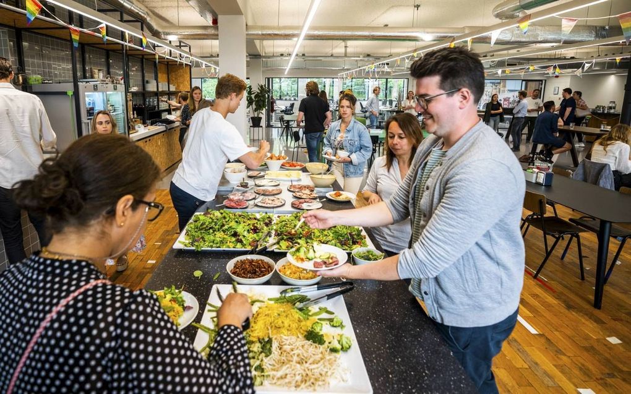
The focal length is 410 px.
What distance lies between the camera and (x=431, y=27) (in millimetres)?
10742

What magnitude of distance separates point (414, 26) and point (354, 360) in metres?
11.4

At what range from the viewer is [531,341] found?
3133 millimetres

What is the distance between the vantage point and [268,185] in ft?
11.5

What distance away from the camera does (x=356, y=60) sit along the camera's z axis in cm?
1989

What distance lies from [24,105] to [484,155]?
11.8 feet

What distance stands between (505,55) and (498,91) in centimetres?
1073

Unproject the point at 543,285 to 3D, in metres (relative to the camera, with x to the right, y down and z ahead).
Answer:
(2.25, 0.87, 4.09)

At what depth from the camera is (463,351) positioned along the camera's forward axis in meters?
1.57

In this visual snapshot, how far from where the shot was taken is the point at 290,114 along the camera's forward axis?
67.2 feet

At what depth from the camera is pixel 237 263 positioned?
6.02 feet

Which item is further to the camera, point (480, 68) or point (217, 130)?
point (217, 130)

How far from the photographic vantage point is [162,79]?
12250 millimetres

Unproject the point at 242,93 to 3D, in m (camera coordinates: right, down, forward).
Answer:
(-0.58, -0.82, 3.28)

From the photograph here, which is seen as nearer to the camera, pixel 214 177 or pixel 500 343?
pixel 500 343

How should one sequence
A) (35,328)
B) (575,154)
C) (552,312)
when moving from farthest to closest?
(575,154) > (552,312) > (35,328)

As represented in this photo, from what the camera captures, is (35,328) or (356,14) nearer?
(35,328)

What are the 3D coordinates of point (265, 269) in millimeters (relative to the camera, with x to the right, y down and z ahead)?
(-218, 315, 1788)

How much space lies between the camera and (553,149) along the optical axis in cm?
1024

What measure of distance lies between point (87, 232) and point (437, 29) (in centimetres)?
1012

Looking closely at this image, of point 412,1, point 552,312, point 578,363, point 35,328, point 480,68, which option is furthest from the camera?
point 412,1

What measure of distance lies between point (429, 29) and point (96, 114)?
25.7 ft

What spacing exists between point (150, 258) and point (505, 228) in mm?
3848
